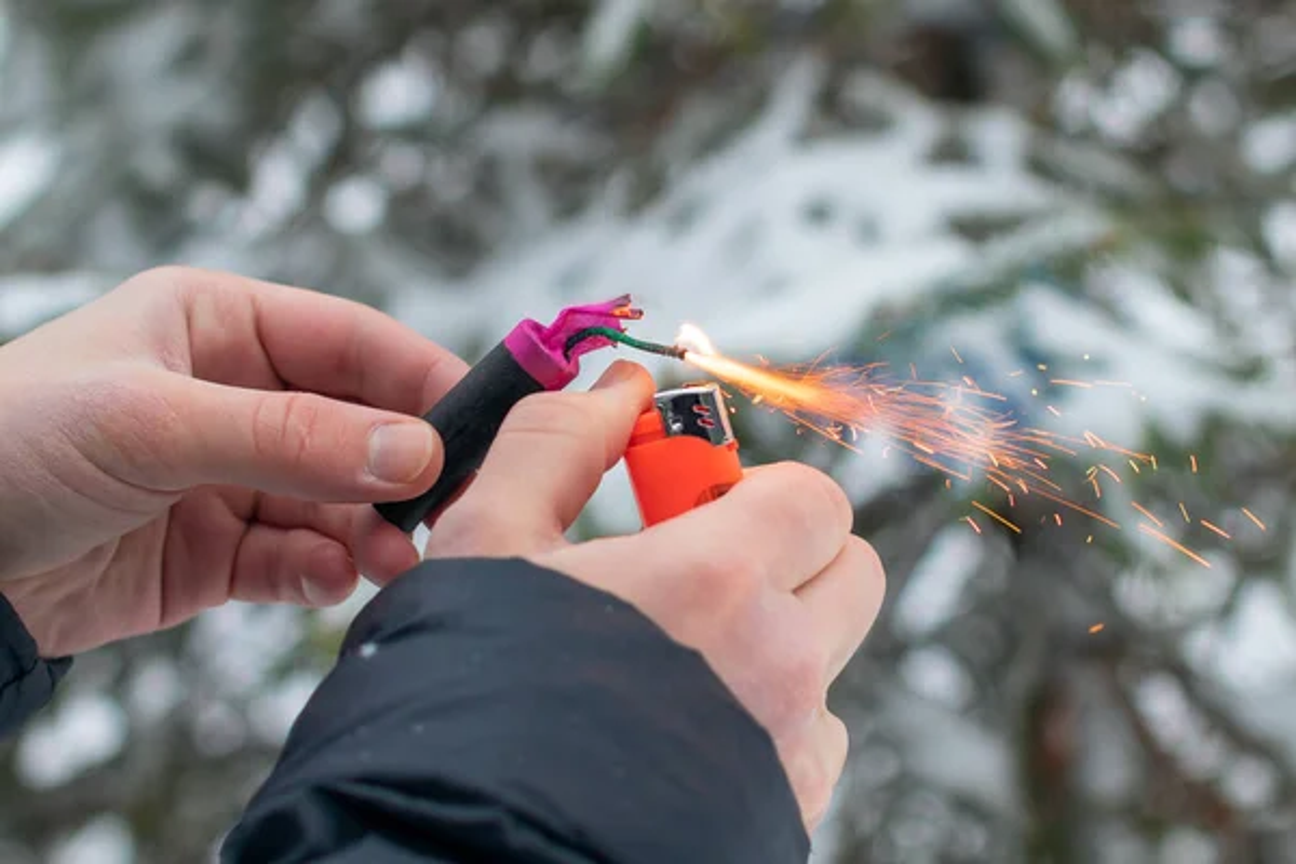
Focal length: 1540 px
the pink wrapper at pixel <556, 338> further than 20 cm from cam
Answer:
yes
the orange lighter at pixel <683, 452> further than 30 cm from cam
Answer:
yes
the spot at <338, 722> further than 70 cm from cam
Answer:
no
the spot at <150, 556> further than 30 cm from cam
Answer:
yes
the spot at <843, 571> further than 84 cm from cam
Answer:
no
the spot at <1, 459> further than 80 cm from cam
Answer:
no
